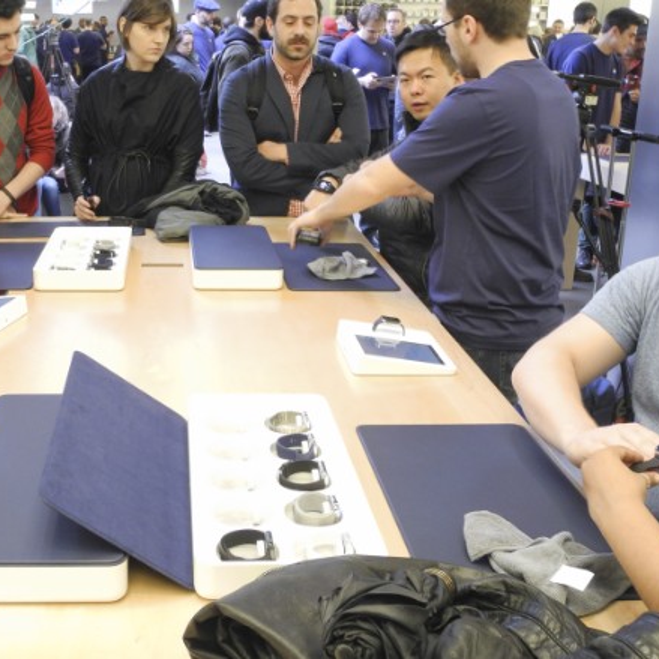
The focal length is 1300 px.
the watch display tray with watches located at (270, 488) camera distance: 2.01 m
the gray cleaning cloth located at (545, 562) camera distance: 1.86 m
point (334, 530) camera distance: 1.91 m
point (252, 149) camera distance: 4.00 m
